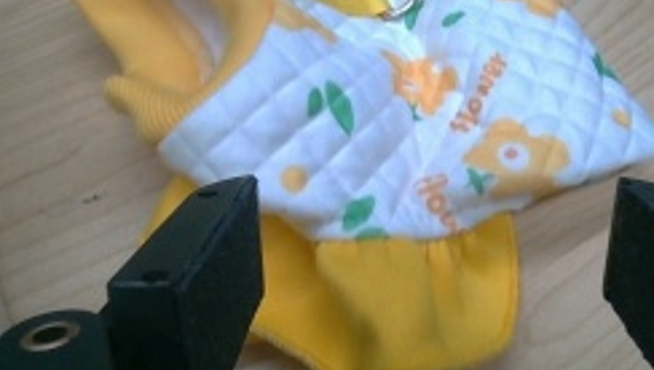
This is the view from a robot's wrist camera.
**Estimate the camera's range to the spot at pixel (376, 352). Give it in centimetres. Round it.**
12 cm

**Where along the depth axis is the vest seen at (403, 65), counting from the camera, in centimetres? Round it.**
19 cm

**What's the distance from my viewpoint to the spot at pixel (524, 4), in centimetres? Round it.**
19 cm

**Is it more than 49 cm from the camera to the spot at pixel (172, 46)?**
No

**Tell me the depth offset from the spot at pixel (239, 132) to the spot at pixel (105, 221). Give it in centimetres. Round it.**
4 cm

